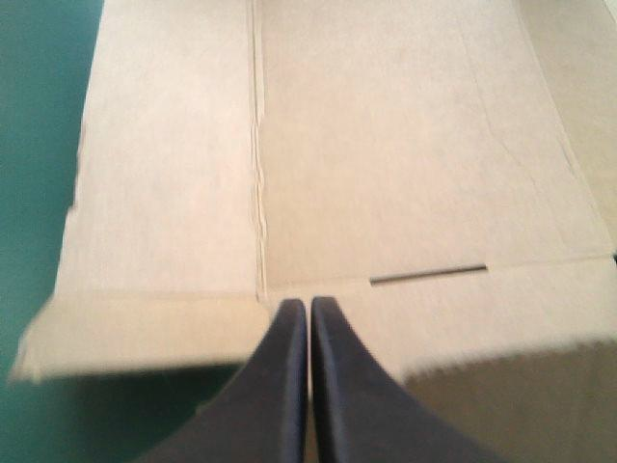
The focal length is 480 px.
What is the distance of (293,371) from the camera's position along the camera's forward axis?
83 mm

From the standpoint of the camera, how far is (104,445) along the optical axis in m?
0.20

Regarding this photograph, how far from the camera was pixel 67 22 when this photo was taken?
321mm

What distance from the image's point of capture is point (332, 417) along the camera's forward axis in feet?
0.23

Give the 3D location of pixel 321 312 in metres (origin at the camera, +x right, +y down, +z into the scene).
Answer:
(0.004, 0.023, 0.106)

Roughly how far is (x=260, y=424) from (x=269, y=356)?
21 millimetres

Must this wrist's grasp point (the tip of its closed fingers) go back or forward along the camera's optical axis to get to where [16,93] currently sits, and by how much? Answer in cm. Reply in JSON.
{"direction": "forward", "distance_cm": 16.7}

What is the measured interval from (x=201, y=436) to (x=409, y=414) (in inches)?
1.15

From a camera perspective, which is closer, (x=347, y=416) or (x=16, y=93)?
(x=347, y=416)

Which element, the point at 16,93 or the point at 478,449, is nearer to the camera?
the point at 478,449

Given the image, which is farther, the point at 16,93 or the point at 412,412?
the point at 16,93

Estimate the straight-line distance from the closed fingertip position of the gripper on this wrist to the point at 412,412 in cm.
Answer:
5.2

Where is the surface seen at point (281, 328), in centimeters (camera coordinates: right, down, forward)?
(-0.5, 2.5, 9.8)

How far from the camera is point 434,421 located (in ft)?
0.22

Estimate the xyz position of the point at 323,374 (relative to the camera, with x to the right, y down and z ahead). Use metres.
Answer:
(0.003, 0.029, 0.083)

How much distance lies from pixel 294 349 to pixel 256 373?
11mm

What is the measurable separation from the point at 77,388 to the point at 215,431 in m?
0.18

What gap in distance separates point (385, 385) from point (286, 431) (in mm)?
21

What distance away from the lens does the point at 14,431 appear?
20.0cm

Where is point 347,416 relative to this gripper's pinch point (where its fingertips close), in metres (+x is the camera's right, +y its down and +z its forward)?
(0.005, -0.002, -0.051)

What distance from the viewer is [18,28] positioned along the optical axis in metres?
0.31

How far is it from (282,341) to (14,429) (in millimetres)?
172

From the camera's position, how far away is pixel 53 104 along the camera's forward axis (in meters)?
0.28

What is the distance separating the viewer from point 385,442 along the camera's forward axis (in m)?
0.06
